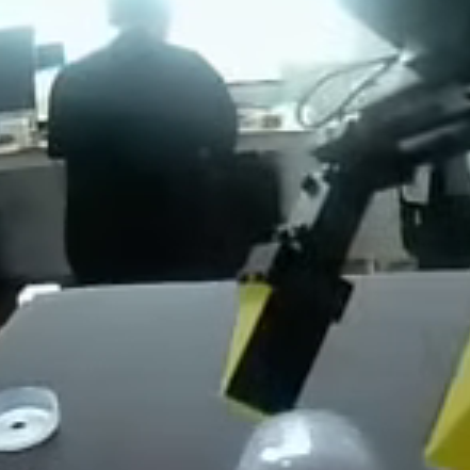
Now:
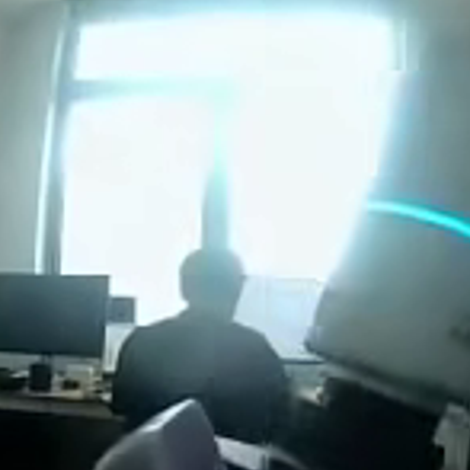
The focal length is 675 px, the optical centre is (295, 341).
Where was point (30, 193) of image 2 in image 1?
out of view
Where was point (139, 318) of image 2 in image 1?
[68, 57]
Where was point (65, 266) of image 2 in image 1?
out of view
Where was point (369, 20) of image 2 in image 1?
out of view
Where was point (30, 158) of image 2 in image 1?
out of view
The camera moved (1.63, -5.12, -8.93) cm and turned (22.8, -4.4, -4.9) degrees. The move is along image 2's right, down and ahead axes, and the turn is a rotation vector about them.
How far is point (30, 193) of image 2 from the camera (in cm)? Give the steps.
Same point in image 1: out of view, so can't triangulate
Depth by eye ≈ 295.8 cm
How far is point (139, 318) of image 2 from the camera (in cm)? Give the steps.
Same point in image 1: (68, 57)
Lens distortion: too large to triangulate
Depth by eye ≈ 300.4 cm
